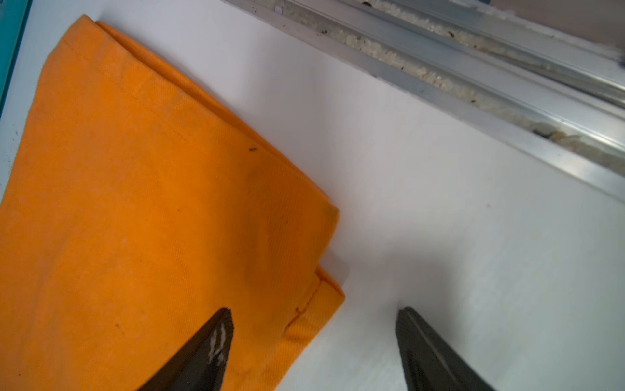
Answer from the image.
**The orange cloth at (135, 220) — depth? Tell me briefly.**
The camera is 14.0cm from the orange cloth at (135, 220).

**Checking: how far is the metal rail at (474, 101) from my camera right now? Tell me briefly.**
The camera is 11.4cm from the metal rail at (474, 101).

**The surface at (128, 88) or the surface at (511, 311): which one is nearer the camera? Tell me briefly.**
The surface at (511, 311) is closer to the camera.

**Checking: how far is the surface at (465, 213) from my camera right now? Tell me briefly.**
It's 9.3cm away.

**Checking: how far is the surface at (465, 213) from the metal rail at (474, 101)? Tell me briefly.**
Straight line: 6.0cm.

**Tell me how far into the scene the surface at (384, 233) sits, measured from the camera. Tell me briefly.**
Its depth is about 10.2cm.

**Length of the straight line joining the surface at (511, 311) and the orange cloth at (135, 220)? Tell me briefly.**
About 20.2cm apart.

